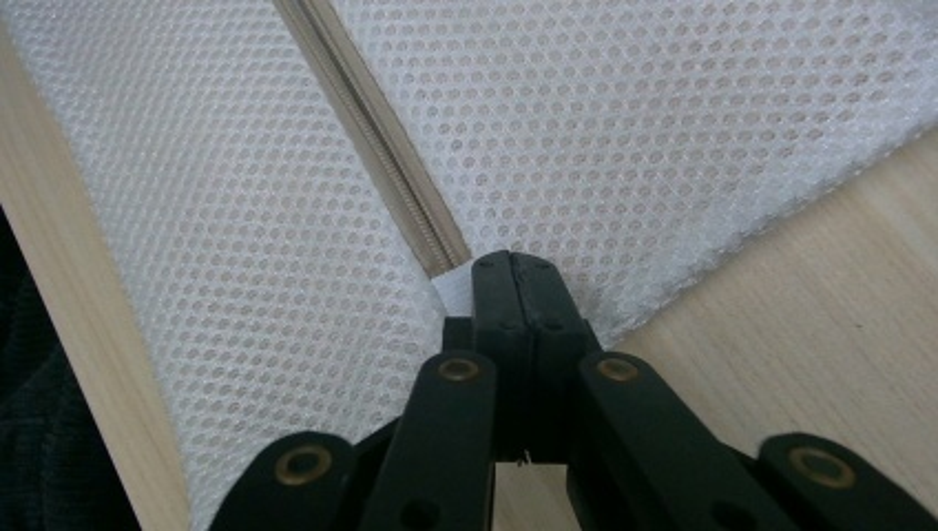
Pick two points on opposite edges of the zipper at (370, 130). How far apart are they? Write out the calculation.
True size ~ 1.3 cm
Endpoints: (352, 141), (396, 116)
Size in the image = sqrt((396 - 352)**2 + (141 - 116)**2) = 51 px
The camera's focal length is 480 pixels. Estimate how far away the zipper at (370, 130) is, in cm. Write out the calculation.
Distance from the camera = focal length * true size / size in the image = 480 * 1.3 / 51 = 12.2 cm
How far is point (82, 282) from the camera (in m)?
0.136
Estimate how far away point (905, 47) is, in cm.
10.1
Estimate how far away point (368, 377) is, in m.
0.107
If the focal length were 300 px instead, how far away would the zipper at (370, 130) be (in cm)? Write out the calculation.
Distance from the camera = focal length * true size / size in the image = 300 * 1.3 / 51 = 7.6 cm
